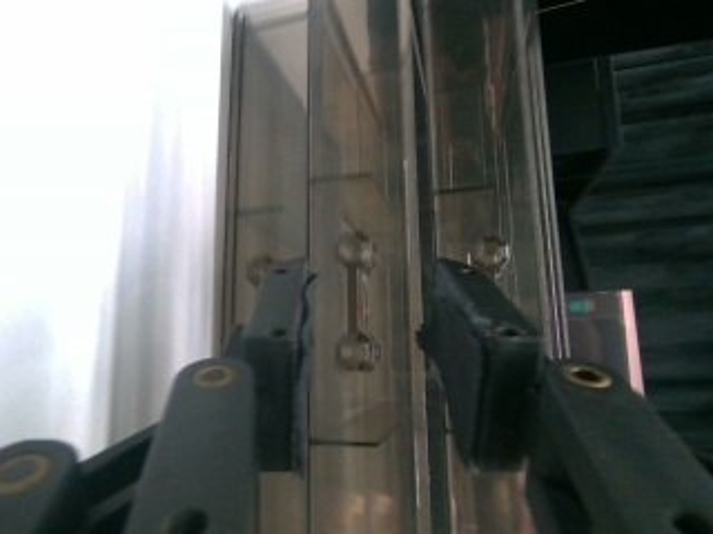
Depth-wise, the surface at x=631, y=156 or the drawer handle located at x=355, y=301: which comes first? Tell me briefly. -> the drawer handle located at x=355, y=301
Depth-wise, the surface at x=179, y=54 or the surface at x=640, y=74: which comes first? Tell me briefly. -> the surface at x=179, y=54
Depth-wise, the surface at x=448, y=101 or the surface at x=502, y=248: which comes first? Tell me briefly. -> the surface at x=502, y=248
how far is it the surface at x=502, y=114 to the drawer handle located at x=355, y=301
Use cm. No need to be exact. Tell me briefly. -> 8 cm
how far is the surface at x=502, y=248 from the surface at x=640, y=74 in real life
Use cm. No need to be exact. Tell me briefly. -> About 222 cm.
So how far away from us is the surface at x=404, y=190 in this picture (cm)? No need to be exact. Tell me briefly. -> Around 14 cm.
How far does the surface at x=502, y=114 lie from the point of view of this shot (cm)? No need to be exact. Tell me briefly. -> It's 15 cm away.
